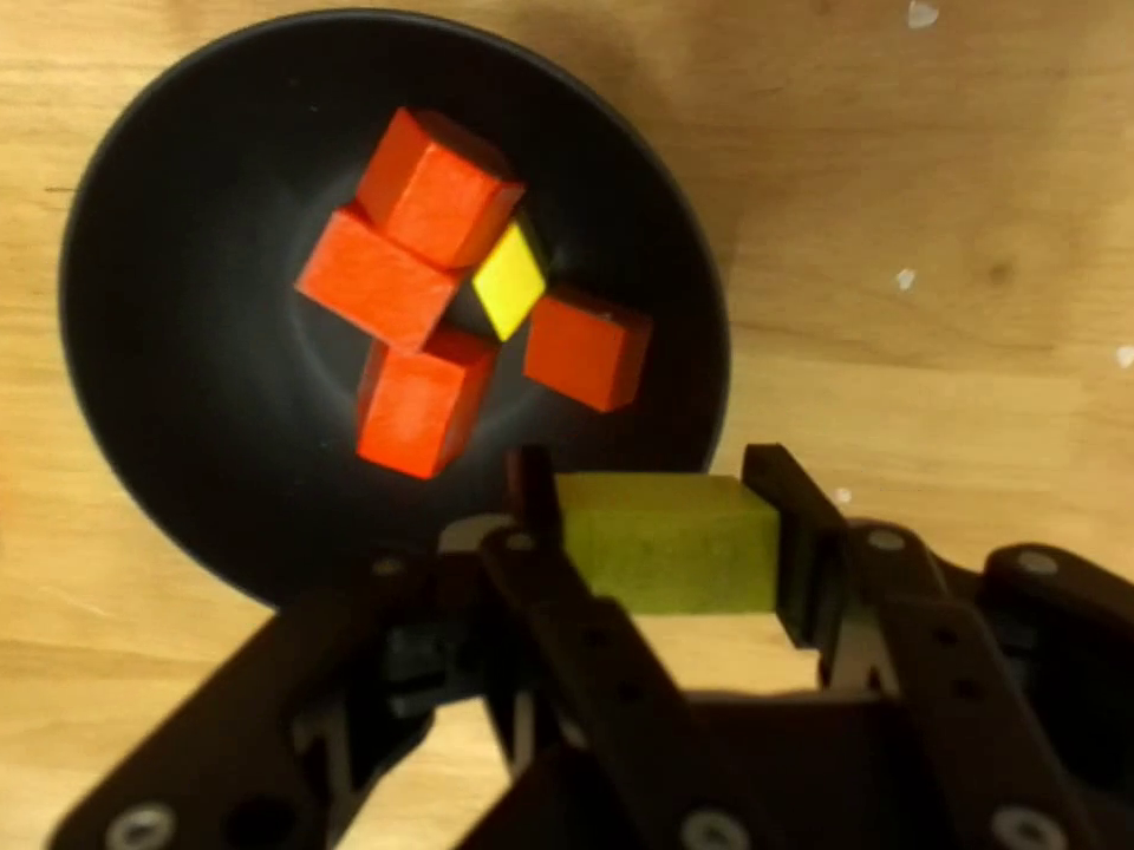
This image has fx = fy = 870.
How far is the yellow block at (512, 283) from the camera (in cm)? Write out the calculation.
True size ≈ 1.8 cm
Endpoints: (483, 262), (536, 300)
Size in the image = sqrt((536 - 483)^2 + (300 - 262)^2) = 65 px
Depth = focal length * true size / size in the image = 870 * 1.8 / 65 = 24.1 cm
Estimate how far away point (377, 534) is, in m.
0.287
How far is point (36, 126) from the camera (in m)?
0.268
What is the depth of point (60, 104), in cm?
26.4
